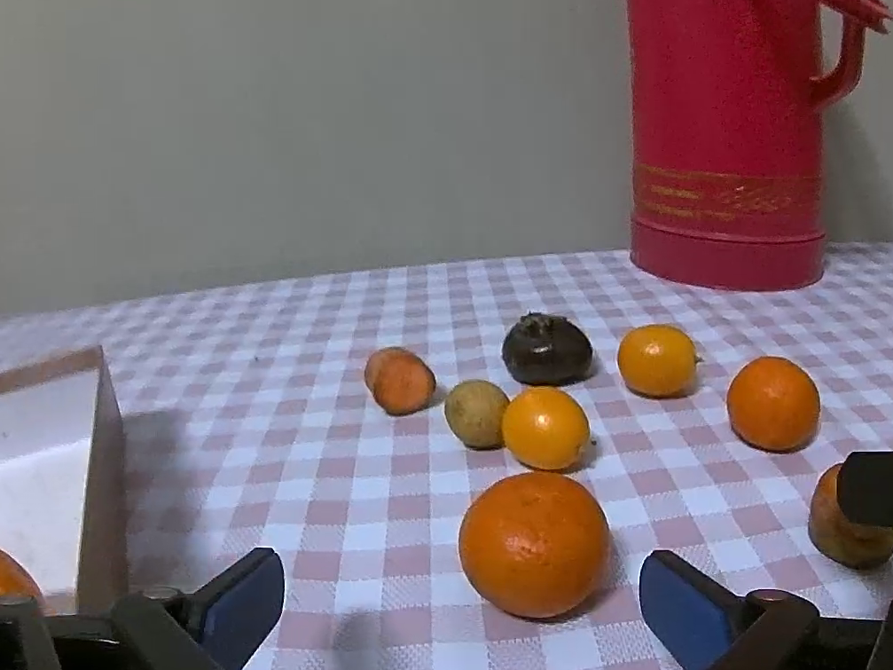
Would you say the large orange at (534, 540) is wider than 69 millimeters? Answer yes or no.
no
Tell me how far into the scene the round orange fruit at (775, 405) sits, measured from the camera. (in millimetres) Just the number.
234
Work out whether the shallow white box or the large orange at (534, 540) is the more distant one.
shallow white box
